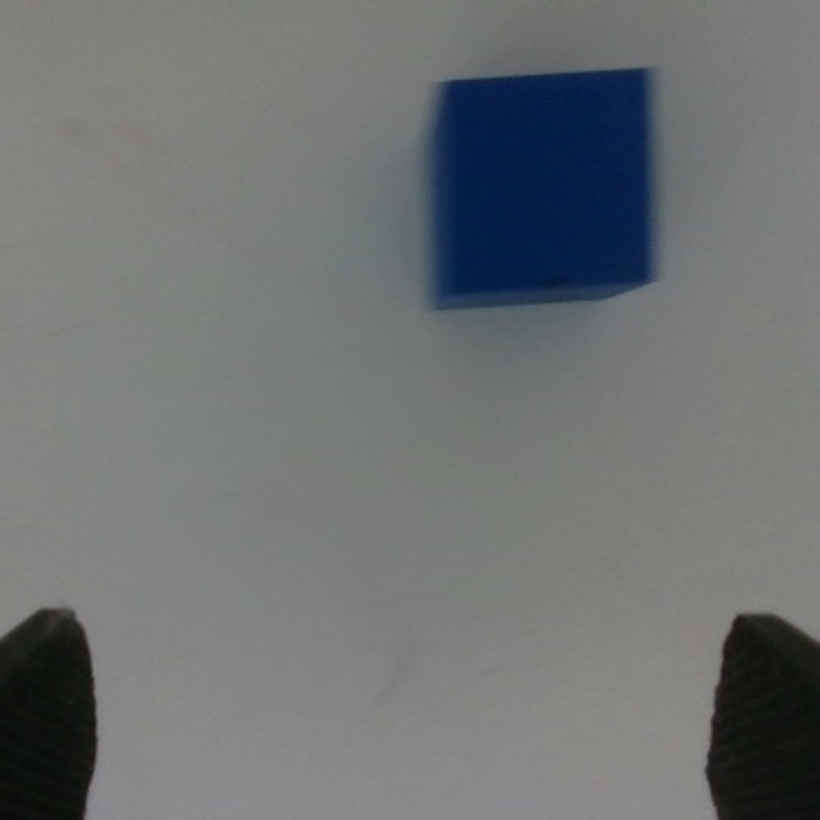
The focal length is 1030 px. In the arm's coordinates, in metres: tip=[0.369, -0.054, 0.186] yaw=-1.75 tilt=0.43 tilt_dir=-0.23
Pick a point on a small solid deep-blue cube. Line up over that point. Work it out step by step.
Small solid deep-blue cube: at (540, 137)
Where the gripper would land: (359, 573)
Gap right in the picture ≈ 0.042 m
Gap up in the picture ≈ 0.106 m
Picture right, in the arm's axes = (cos(yaw), sin(yaw)) = (cos(-1.75), sin(-1.75)) = (-0.178, -0.984)
Picture up, in the arm's axes = (-sin(yaw), cos(yaw)) = (0.984, -0.178)
Move = gap right * picture right + gap up * picture up = 0.042 * (-0.178, -0.984) + 0.106 * (0.984, -0.178) = (0.097, -0.060) m
New position = tip + move = (0.369, -0.054) + (0.097, -0.060) = (0.466, -0.114) m
Length of the move = sqrt(0.097^2 + (-0.060)^2) = 0.114 m
Lined up to begin with (within 0.02 m)? 0.114 >= 0.02, so no
